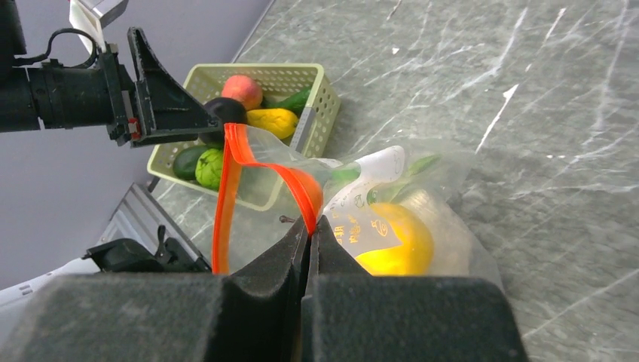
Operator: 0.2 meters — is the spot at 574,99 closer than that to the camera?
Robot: no
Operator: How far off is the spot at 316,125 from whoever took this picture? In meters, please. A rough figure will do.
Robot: It's 0.45 meters away.
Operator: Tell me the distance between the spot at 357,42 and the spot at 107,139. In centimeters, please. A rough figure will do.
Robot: Roughly 50 centimeters.
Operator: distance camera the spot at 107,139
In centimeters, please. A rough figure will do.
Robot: Looks like 63 centimeters.
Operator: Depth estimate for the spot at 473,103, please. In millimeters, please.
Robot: Roughly 408 millimeters.
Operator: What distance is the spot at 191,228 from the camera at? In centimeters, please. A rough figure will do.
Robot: Approximately 57 centimeters.
